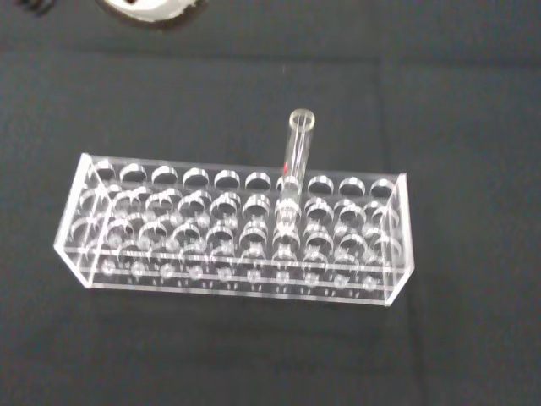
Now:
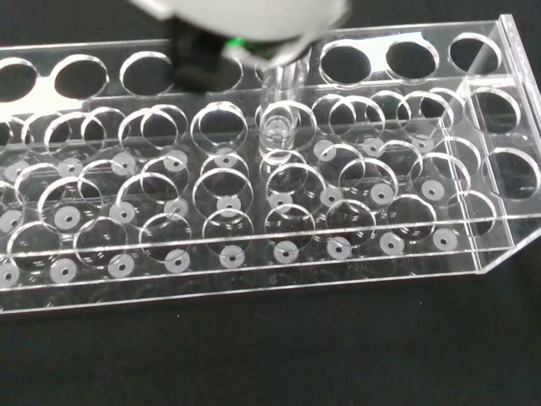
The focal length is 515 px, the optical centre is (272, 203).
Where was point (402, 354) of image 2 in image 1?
[336, 340]
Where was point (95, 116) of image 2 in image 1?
[200, 197]
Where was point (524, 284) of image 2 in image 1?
[410, 314]
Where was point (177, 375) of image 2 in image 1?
[217, 332]
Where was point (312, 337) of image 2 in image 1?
[290, 324]
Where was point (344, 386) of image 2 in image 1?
[302, 350]
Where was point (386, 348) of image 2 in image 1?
[328, 335]
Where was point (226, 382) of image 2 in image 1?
[241, 339]
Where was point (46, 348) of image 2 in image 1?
[154, 307]
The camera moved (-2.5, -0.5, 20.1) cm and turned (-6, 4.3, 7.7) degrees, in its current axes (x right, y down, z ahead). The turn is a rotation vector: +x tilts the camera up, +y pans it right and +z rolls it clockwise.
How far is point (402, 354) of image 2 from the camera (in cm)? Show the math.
Match in image 1: (336, 340)
Lens distortion: small
Without the rotation = (336, 340) rotated by (6, -4.3, -7.7) degrees = (310, 276)
Disparity in x = 310 - 402 = -92 px
Pixels from centre = 310 - 272 = 38 px
Depth = (focal length * move right - pixels from centre * move ahead) / disparity = (515 * (-2.5) - 38 * 20.1) / (-92) = (-1287.5 - 763.8) / (-92) = -2051.3 / (-92) = 22.3 cm
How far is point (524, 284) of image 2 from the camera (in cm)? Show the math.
Match in image 1: (410, 314)
Lens distortion: small
Without the rotation = (410, 314) rotated by (6, -4.3, -7.7) degrees = (377, 241)
Disparity in x = 377 - 524 = -147 px
Pixels from centre = 377 - 272 = 105 px
Depth = (focal length * move right - pixels from centre * move ahead) / disparity = (515 * (-2.5) - 105 * 20.1) / (-147) = (-1287.5 - 2110.5) / (-147) = -3398 / (-147) = 23.1 cm
